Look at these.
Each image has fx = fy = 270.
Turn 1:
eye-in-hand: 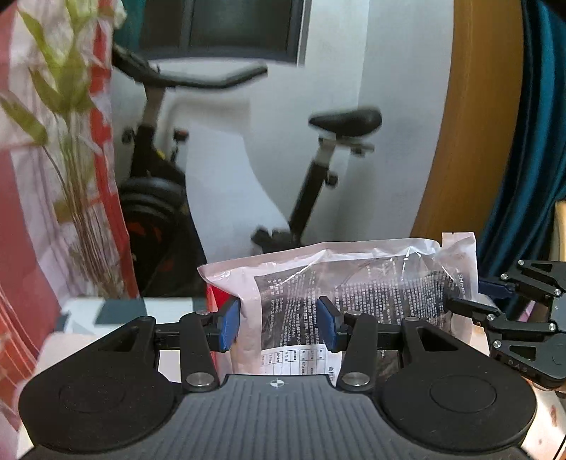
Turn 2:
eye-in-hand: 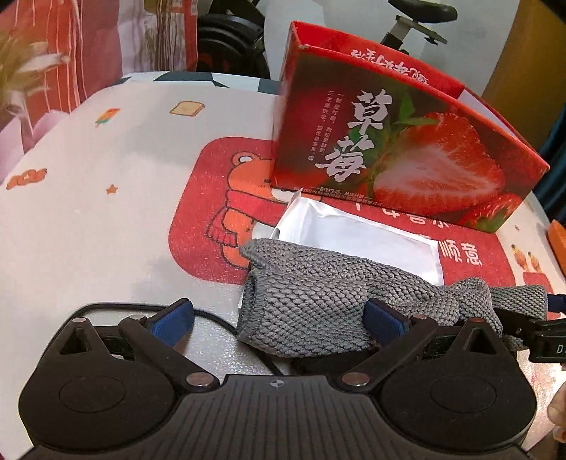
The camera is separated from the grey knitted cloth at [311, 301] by 11.7 cm.
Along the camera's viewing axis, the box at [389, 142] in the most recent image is 18.6 cm out.
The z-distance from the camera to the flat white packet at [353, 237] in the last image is 18.1 cm.
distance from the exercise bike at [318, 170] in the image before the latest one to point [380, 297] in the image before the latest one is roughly 73.6 cm
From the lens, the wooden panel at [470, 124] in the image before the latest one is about 51.6 cm away.
